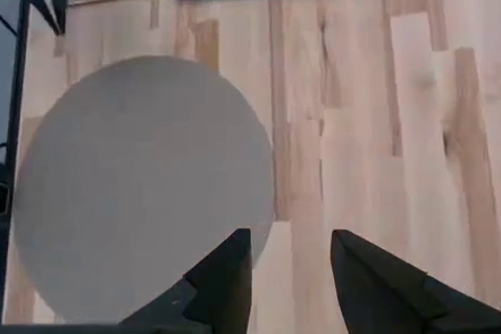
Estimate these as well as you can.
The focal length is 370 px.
How far are the pincers' tips from the placemat seen at (144, 183)?
0.409 m
